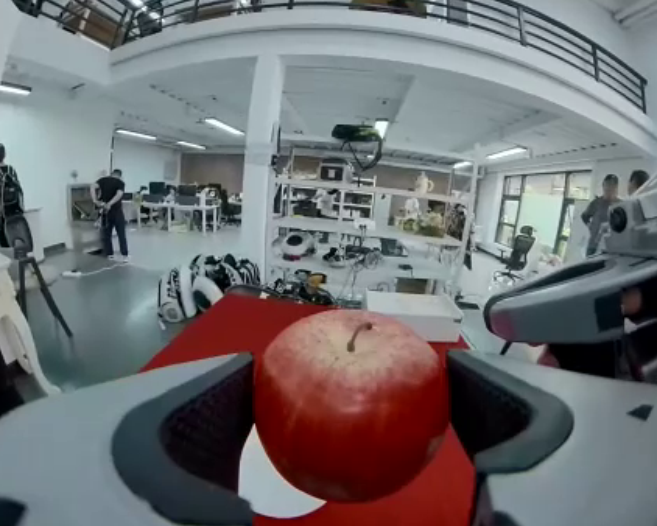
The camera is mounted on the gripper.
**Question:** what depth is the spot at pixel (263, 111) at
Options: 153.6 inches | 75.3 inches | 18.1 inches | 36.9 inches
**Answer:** 75.3 inches

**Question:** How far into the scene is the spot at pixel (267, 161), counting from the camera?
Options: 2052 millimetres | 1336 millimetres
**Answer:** 2052 millimetres

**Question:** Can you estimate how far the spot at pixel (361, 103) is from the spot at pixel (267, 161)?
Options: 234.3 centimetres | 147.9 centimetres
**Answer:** 234.3 centimetres

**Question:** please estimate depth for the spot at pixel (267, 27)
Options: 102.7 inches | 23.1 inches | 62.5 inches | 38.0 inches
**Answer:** 62.5 inches

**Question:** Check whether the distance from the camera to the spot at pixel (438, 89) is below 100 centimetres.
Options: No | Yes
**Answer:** No

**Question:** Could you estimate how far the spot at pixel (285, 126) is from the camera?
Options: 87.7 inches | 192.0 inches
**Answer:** 192.0 inches

